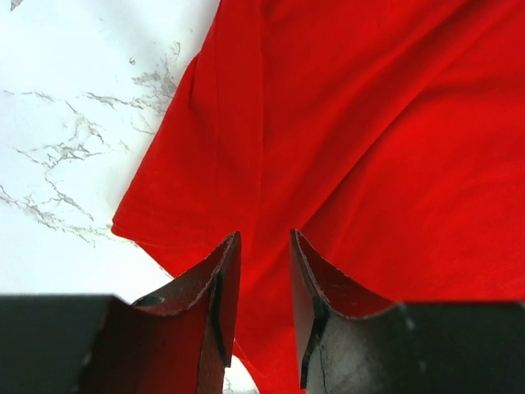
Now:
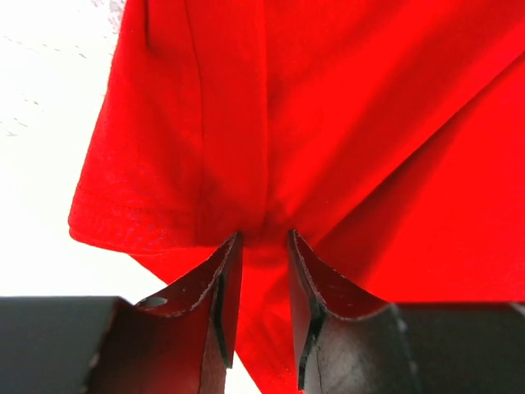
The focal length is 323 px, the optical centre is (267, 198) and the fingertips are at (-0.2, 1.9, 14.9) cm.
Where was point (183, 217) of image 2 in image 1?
[198, 220]
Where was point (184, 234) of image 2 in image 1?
[198, 233]
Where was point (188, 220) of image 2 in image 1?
[202, 223]
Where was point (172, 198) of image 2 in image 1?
[193, 205]
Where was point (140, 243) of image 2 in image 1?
[165, 238]
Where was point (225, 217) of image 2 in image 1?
[225, 222]
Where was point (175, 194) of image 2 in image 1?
[192, 202]
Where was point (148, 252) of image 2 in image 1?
[170, 245]
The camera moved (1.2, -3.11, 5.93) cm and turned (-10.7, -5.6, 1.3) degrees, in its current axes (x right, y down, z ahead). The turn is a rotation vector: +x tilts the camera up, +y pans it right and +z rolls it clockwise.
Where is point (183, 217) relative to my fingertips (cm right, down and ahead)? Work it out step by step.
Same point in image 1: (198, 220)
Lens distortion: small
With the camera's turn undone = (198, 220) rotated by (10.7, 5.6, -1.3) degrees = (230, 161)
Disparity in y = 161 - 217 = -56 px
Pixels from centre = 161 - 198 = -37 px
Depth = (focal length * move down - pixels from centre * move ahead) / disparity = (323 * (-3.11) - (-37) * 5.93) / (-56) = (-1004.53 - (-219.41)) / (-56) = -785.12 / (-56) = 14.0 cm
Right of the camera = (x - centre x) * depth / focal length = (183 - 267) * 14.0 / 323 = -3.6 cm
Down from the camera = (y - centre y) * depth / focal length = (217 - 198) * 14.0 / 323 = 0.8 cm
From the fingertips = (right, down, depth) - fingertips = (-3.6, 0.8, 14.0) - (-0.2, 1.9, 14.9) = (-3.4, -1.1, -0.9) cm
If I closed now, would that point be between the fingertips? maybe
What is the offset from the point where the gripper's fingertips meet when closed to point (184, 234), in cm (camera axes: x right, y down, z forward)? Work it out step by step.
Same point in image 1: (198, 233)
Lens distortion: small
With the camera's turn undone = (198, 233) rotated by (10.7, 5.6, -1.3) degrees = (231, 174)
Disparity in y = 174 - 234 = -60 px
Pixels from centre = 174 - 198 = -24 px
Depth = (focal length * move down - pixels from centre * move ahead) / disparity = (323 * (-3.11) - (-24) * 5.93) / (-60) = (-1004.53 - (-142.32)) / (-60) = -862.21 / (-60) = 14.4 cm
Right of the camera = (x - centre x) * depth / focal length = (184 - 267) * 14.4 / 323 = -3.7 cm
Down from the camera = (y - centre y) * depth / focal length = (234 - 198) * 14.4 / 323 = 1.6 cm
From the fingertips = (right, down, depth) - fingertips = (-3.7, 1.6, 14.4) - (-0.2, 1.9, 14.9) = (-3.5, -0.3, -0.5) cm
If I closed now, would that point be between the fingertips? maybe
